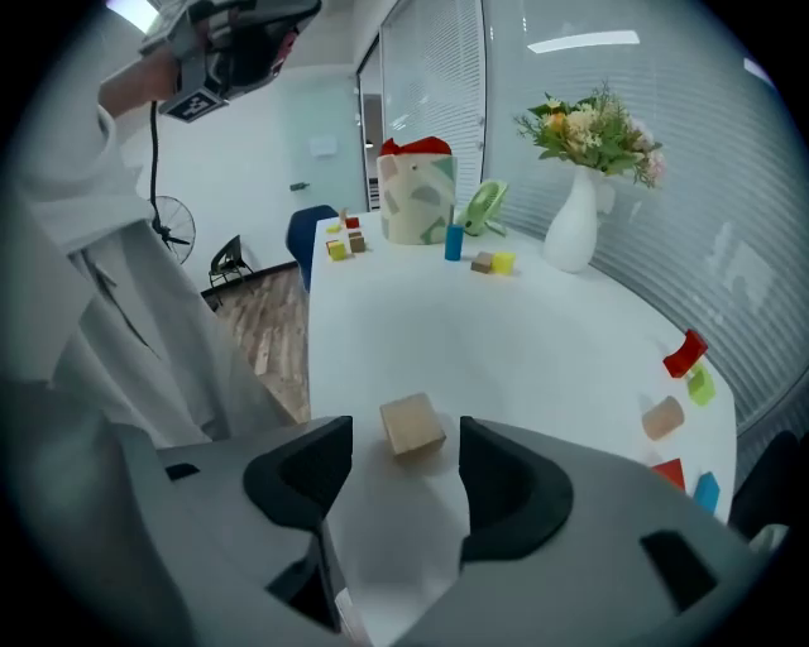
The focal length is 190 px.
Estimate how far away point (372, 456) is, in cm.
10.8
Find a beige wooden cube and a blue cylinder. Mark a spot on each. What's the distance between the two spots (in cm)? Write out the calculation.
Beige wooden cube: at (413, 425), depth ≈ 9.7 cm
Blue cylinder: at (454, 244), depth ≈ 31.3 cm
Difference across the image ≈ 21.1 cm
Depth difference = 31.3 - 9.7 = 21.6 cm
Straight-line distance = √(difference across the image² + depth difference²) = √(21.1² + 21.6²) = 30.2 cm
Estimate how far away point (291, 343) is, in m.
1.335
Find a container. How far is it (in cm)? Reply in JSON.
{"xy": [413, 195], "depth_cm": 33.3}
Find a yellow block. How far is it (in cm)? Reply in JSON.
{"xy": [502, 263], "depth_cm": 28.2}
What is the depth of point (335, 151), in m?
1.700
